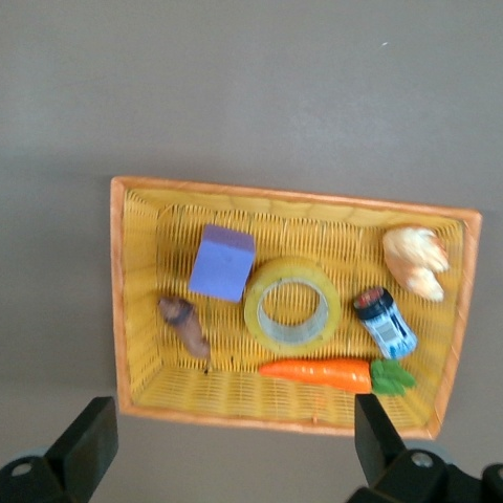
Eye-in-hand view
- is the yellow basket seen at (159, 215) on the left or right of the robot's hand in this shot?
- left
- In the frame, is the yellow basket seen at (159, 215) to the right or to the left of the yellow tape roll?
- left
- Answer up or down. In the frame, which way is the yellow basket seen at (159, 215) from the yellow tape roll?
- up
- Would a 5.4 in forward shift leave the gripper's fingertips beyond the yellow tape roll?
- no
